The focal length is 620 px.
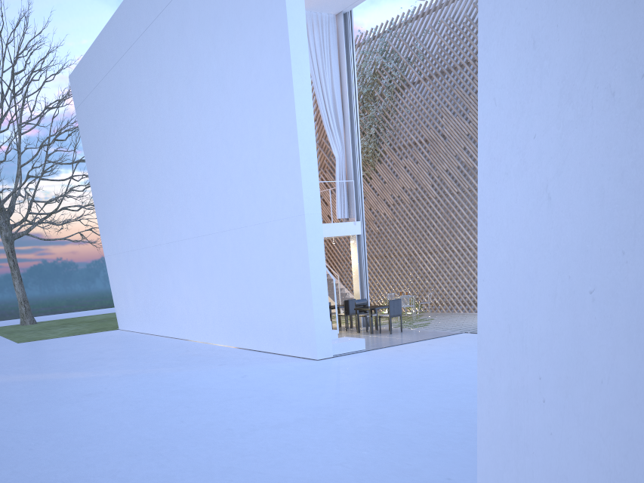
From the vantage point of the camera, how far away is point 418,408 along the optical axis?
404 cm

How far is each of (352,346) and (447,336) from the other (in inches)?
52.4

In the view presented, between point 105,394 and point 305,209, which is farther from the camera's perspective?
point 305,209

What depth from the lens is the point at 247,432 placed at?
379cm

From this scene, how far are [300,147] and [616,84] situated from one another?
5072 millimetres

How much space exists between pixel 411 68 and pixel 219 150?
3.95 metres

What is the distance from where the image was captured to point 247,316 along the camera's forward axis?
7.82m

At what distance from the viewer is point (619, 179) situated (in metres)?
1.55

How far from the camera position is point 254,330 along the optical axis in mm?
7690

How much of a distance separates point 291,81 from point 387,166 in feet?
15.8

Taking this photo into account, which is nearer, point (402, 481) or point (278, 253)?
point (402, 481)

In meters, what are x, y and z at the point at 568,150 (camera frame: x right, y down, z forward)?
(0.58, -0.19, 1.67)

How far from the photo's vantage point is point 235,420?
13.6 ft

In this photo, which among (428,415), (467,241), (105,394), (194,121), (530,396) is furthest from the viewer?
(467,241)

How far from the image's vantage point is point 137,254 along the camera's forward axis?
1117 cm

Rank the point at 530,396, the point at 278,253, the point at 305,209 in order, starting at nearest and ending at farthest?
the point at 530,396, the point at 305,209, the point at 278,253

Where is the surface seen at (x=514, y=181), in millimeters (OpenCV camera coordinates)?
(498, -140, 1801)

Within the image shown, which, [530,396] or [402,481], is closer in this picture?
[530,396]

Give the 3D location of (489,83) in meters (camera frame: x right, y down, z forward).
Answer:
(0.43, -0.37, 1.88)

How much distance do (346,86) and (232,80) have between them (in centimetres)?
206

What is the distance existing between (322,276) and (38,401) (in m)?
2.96

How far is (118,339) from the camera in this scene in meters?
10.8

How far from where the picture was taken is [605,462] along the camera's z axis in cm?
152
